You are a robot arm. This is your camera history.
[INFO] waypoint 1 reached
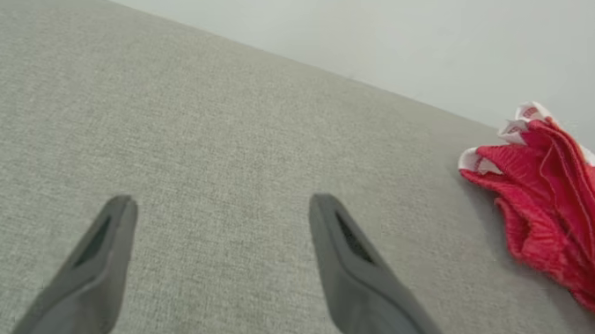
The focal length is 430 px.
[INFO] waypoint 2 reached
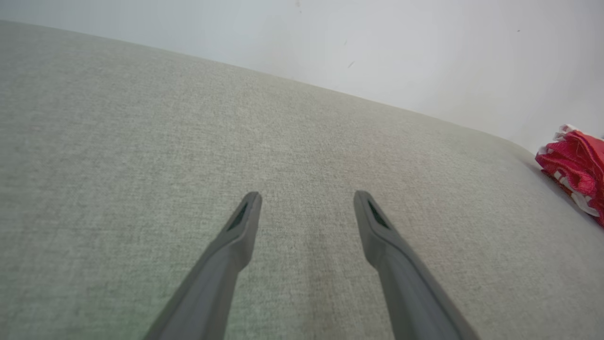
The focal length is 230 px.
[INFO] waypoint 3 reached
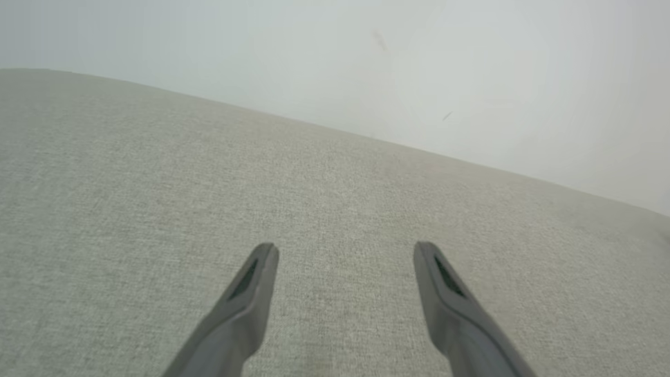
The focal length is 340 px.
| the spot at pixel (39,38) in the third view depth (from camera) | 0.497 meters |
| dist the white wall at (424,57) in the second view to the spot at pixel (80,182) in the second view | 0.652 meters |
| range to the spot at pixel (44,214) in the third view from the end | 0.172 meters |
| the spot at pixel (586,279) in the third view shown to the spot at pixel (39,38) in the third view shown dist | 0.752 meters |
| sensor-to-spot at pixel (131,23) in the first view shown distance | 0.348 meters |
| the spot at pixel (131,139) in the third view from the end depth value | 0.227 meters |
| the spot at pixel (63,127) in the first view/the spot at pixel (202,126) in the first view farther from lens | the spot at pixel (202,126) in the first view |
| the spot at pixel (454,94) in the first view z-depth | 0.697 meters |
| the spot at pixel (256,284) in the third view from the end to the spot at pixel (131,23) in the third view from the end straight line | 0.266 meters |
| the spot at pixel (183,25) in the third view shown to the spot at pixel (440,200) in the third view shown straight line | 0.454 meters |
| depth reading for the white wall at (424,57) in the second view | 0.549 meters |
